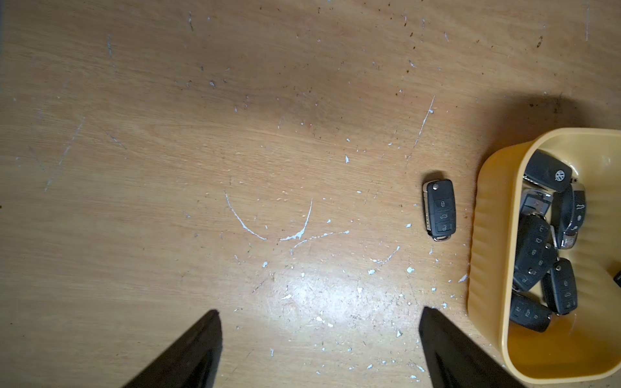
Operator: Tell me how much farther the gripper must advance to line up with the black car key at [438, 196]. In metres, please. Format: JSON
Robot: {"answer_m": 0.161}
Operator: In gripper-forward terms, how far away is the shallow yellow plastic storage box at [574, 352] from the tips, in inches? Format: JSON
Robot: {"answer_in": 3.6}
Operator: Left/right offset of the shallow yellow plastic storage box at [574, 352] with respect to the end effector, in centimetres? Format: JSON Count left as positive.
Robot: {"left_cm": -31.1}
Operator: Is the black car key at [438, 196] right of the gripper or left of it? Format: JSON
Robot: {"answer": "right"}
